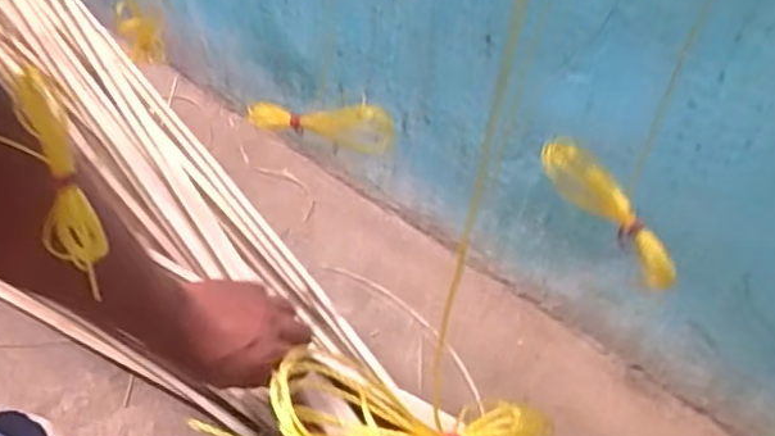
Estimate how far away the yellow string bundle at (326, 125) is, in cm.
45.5
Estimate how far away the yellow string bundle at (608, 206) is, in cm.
36.6
